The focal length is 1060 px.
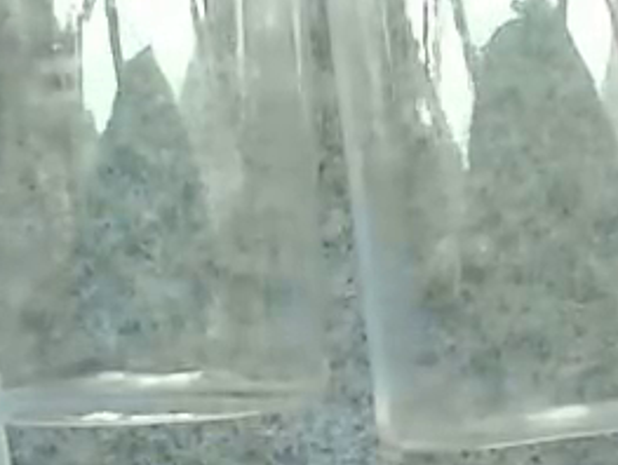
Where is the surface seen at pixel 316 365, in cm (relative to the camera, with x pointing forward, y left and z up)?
(13.8, -0.1, -1.7)

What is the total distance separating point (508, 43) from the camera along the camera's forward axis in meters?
0.144

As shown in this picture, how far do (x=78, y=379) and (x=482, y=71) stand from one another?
0.221 ft

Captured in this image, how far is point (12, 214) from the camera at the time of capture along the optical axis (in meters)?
0.145

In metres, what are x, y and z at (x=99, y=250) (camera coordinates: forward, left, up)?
(0.143, 0.028, -0.002)

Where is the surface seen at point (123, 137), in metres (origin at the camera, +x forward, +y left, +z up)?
(0.146, 0.025, 0.012)

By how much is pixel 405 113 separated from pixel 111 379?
0.172ft

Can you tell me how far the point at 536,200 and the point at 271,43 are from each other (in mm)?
42

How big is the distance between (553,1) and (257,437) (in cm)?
7.0

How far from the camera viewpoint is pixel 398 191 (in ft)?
0.464

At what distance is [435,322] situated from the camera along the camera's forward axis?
0.137m

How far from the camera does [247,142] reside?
14.5cm

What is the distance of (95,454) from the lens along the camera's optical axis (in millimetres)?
138

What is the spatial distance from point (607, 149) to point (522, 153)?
0.011 m

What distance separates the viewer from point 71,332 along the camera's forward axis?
14.1 centimetres

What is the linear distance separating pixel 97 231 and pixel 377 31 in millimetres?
46

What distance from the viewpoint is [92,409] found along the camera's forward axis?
0.455 ft

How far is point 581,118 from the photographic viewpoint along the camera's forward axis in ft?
0.464
